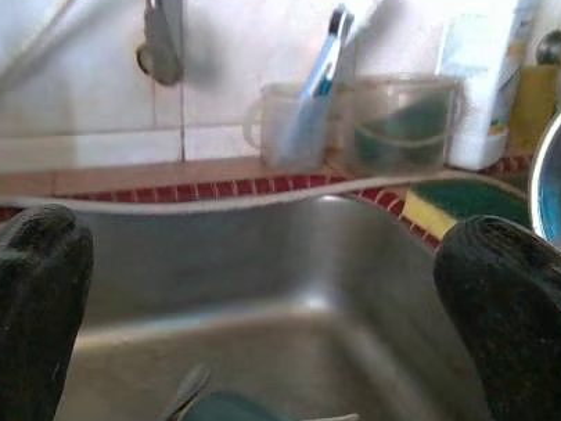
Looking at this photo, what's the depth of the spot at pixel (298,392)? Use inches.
20.0 in
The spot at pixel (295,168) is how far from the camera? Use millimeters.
564 mm
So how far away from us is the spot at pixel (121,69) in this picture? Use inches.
20.5 in
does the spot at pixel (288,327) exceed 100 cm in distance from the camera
No
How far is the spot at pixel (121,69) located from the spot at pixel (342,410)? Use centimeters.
37.0 cm
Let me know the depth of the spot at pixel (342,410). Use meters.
0.492 m
